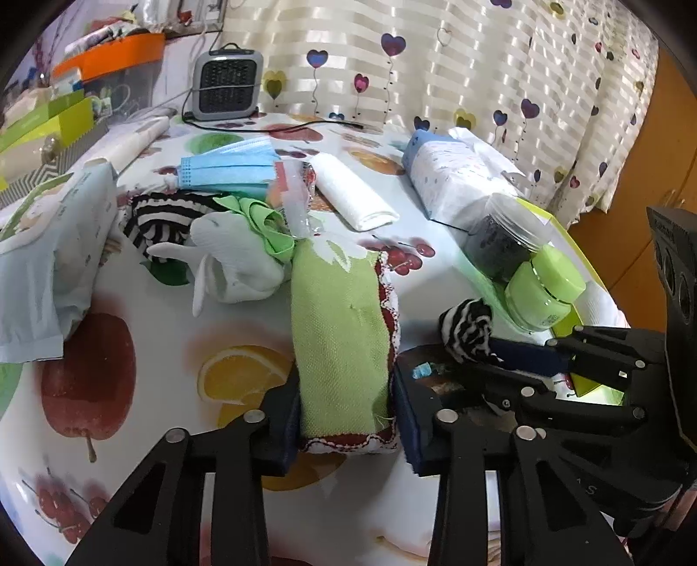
[request] Is the green cloth at column 340, row 331 more than 20 mm wide, edge to edge? Answer yes or no.
[reply] Yes.
[request] Distance of the green cloth at column 340, row 331 from the lens? No need to be exact.
[reply] 102 mm.
[request] Tell me how far into the scene the white roll at column 344, row 189 sits, measured from the camera. No need to be exact.
[reply] 212 mm.
